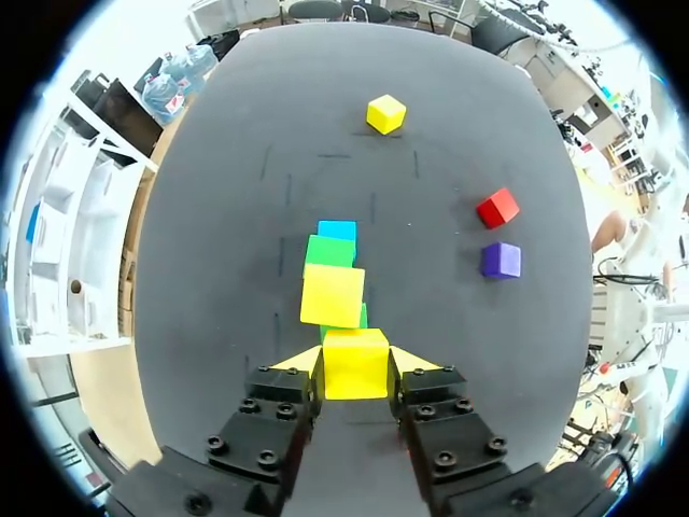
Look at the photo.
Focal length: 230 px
Prompt: Is this statement false or true: the red cube at pixel [498, 209] is not to the right of the small yellow cube at pixel [334, 288]?
Response: false

Prompt: Would turning the camera right swing it away from or toward the purple cube at pixel [501, 257]?
Response: toward

Prompt: If I'm facing the camera, should I look to my left or right of the small yellow cube at pixel [334, 288] to find the purple cube at pixel [501, 257]?
Response: left

Prompt: If a horizontal line sweeps up the photo from its bottom edge, which would it touch first, the small yellow cube at pixel [334, 288] or the red cube at pixel [498, 209]?
Response: the small yellow cube

